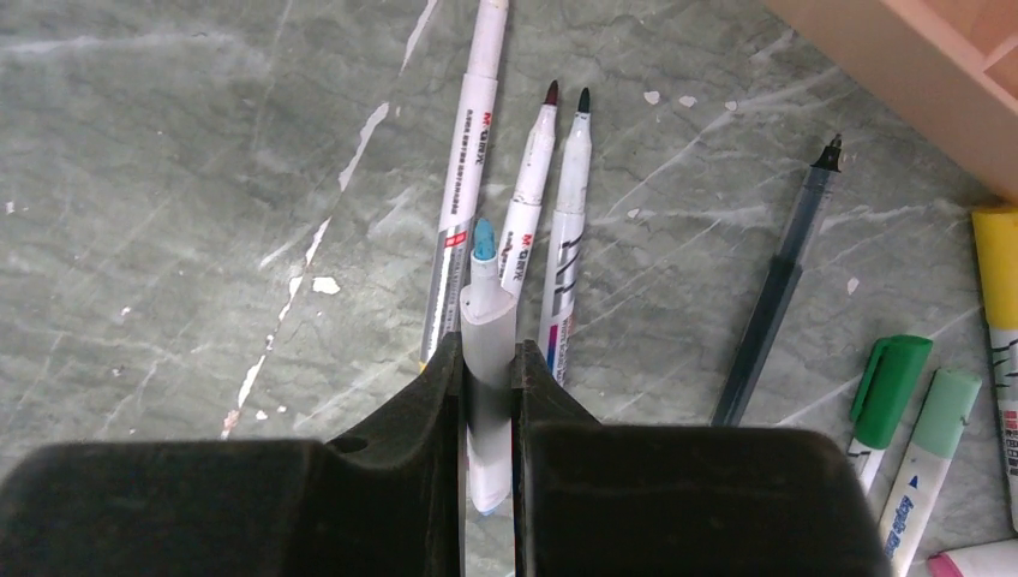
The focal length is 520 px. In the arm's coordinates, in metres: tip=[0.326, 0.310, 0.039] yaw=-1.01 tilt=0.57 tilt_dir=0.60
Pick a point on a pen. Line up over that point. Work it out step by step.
Pen: pixel (814, 192)
Going straight down, the gripper lands at: (498, 351)
Gap right in the image ≈ 0.096 m
Gap up in the image ≈ 0.041 m
Image right, in the arm's axes = (cos(yaw), sin(yaw)) = (cos(-1.01), sin(-1.01)) = (0.532, -0.847)
Image up, in the arm's axes = (-sin(yaw), cos(yaw)) = (0.847, 0.532)
Move = gap right * image right + gap up * image up = 0.096 * (0.532, -0.847) + 0.041 * (0.847, 0.532) = (0.086, -0.059) m
Target = tip + move = (0.326, 0.310) + (0.086, -0.059) = (0.412, 0.251) m
Distance to move = sqrt(0.086^2 + (-0.059)^2) = 0.104 m
Lined up to begin with (within 0.02 m)? 0.104 >= 0.02, so no
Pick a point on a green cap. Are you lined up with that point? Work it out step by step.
Green cap: pixel (899, 354)
Going straight down, the gripper lands at: (498, 351)
Gap right in the image ≈ 0.132 m
Gap up in the image ≈ -0.011 m
Image right, in the arm's axes = (cos(yaw), sin(yaw)) = (cos(-1.01), sin(-1.01)) = (0.532, -0.847)
Image up, in the arm's axes = (-sin(yaw), cos(yaw)) = (0.847, 0.532)
Move = gap right * image right + gap up * image up = 0.132 * (0.532, -0.847) + (-0.011) * (0.847, 0.532) = (0.061, -0.118) m
Target = tip + move = (0.326, 0.310) + (0.061, -0.118) = (0.387, 0.192) m
Distance to move = sqrt(0.061^2 + (-0.118)^2) = 0.133 m
Lined up (within 0.02 m)? 0.133 >= 0.02, so no
